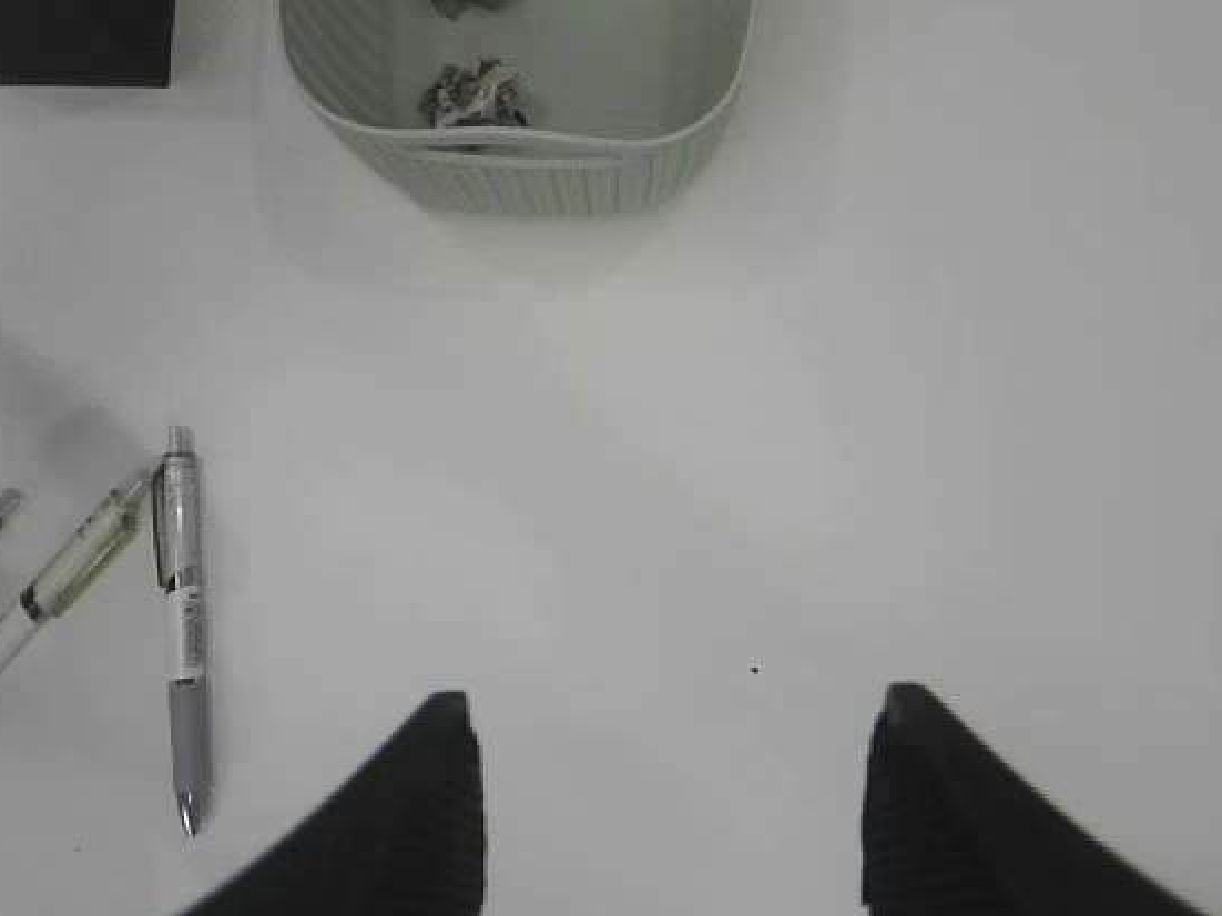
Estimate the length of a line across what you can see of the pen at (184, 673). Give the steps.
Actual span ≈ 15.2 cm
Edge pixels: (173, 429), (192, 836)
Apparent span = √((192 − 173)² + (836 − 429)²) = 407 px
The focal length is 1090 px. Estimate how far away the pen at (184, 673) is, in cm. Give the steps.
Distance from the camera = focal length × actual span / apparent span = 1090 × 15.2 / 407 = 40.7 cm
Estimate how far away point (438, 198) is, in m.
0.403
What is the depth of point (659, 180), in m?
0.380
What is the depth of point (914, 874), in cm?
10.0
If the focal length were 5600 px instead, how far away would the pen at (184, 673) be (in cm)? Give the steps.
Distance from the camera = focal length × actual span / apparent span = 5600 × 15.2 / 407 = 209.1 cm
